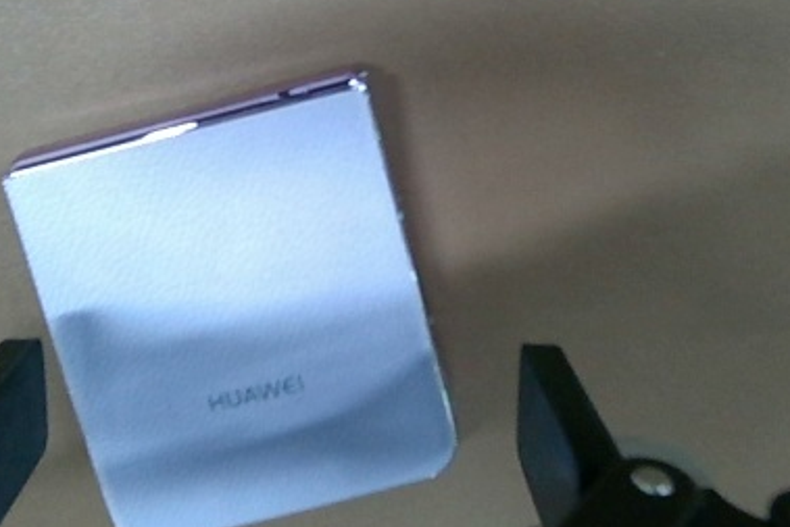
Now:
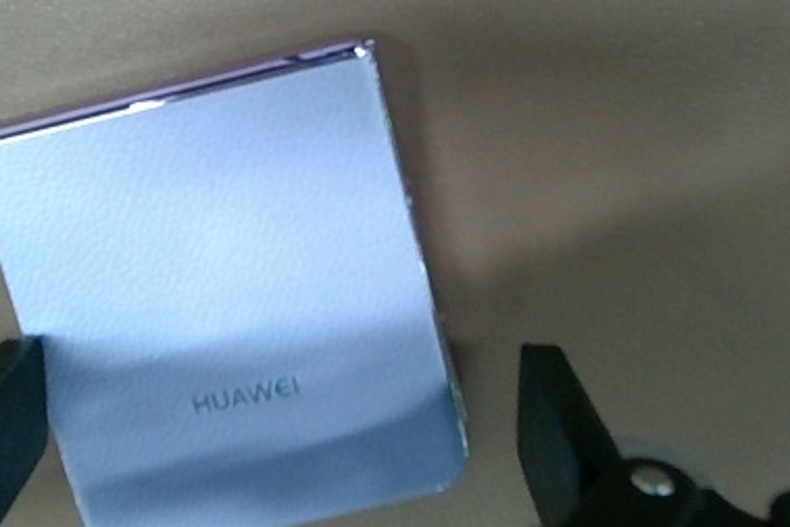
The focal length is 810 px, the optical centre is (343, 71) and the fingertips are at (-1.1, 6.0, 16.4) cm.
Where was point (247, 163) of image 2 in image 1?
[255, 185]
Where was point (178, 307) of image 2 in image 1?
[194, 315]
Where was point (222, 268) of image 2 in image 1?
[234, 279]
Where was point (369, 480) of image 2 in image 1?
[367, 468]
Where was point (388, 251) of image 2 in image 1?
[382, 261]
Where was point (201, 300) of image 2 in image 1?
[215, 308]
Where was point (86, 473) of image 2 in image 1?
[111, 468]
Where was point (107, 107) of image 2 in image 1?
[127, 136]
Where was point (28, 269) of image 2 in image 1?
[58, 283]
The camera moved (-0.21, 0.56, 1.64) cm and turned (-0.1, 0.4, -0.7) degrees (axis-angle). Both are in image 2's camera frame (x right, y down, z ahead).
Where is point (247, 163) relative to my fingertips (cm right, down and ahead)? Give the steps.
Same point in image 1: (255, 185)
Lens distortion: small
Corrected for the turn = (255, 185) rotated by (0.1, -0.4, 0.7) degrees = (248, 183)
Shift in y = 183 - 163 = 20 px
Pixels from centre = 183 - 71 = 112 px
Depth = (focal length * move down - pixels from centre * move ahead) / shift = (810 * 0.56 - 112 * 1.64) / 20 = (453.6 - 183.68) / 20 = 269.92 / 20 = 13.5 cm
Right of the camera = (x - centre x) * depth / focal length = (247 - 343) * 13.5 / 810 = -1.6 cm
Down from the camera = (y - centre y) * depth / focal length = (163 - 71) * 13.5 / 810 = 1.5 cm
Offset = (right, down, depth) - fingertips = (-1.6, 1.5, 13.5) - (-1.1, 6.0, 16.4) = (-0.5, -4.5, -2.9) cm
Between the fingers? no
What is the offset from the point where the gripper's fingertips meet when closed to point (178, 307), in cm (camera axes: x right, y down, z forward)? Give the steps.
Same point in image 1: (194, 315)
Lens distortion: small
Corrected for the turn = (194, 315) rotated by (0.1, -0.4, 0.7) degrees = (185, 312)
Shift in x = 185 - 178 = 7 px, too small to triangulate
Depth by eye ≈ 14.8 cm
Right of the camera = (x - centre x) * depth / focal length = (178 - 343) * 14.8 / 810 = -3.0 cm
Down from the camera = (y - centre y) * depth / focal length = (307 - 71) * 14.8 / 810 = 4.3 cm
Offset = (right, down, depth) - fingertips = (-3.0, 4.3, 14.8) - (-1.1, 6.0, 16.4) = (-1.9, -1.7, -1.6) cm
Between the fingers? no
